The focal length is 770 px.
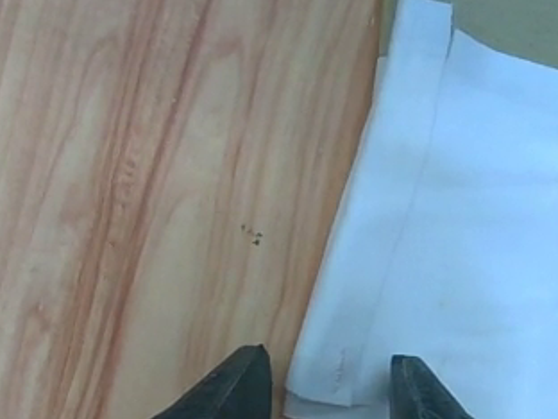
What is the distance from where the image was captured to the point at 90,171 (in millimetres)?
146

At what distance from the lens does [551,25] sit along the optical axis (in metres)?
0.158

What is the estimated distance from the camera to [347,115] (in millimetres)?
154

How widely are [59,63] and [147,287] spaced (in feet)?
0.142

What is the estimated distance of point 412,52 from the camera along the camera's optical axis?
154mm

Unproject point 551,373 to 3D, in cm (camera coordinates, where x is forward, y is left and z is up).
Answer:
(15.8, -5.9, -3.5)

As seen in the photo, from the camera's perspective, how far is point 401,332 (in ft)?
0.506

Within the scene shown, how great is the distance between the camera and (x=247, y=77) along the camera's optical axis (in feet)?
0.494

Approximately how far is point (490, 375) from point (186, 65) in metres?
0.087

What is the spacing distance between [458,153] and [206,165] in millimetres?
50

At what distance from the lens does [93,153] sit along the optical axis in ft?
0.480

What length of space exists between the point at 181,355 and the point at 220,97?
0.164ft

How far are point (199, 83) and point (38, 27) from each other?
1.16 inches

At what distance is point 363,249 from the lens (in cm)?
15.3

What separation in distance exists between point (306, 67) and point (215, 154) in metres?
0.025

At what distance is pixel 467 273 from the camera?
15.6 centimetres

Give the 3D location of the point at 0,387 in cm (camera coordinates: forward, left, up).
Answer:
(14.5, 5.1, -3.3)

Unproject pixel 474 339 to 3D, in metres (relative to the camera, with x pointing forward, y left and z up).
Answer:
(0.156, -0.041, -0.027)
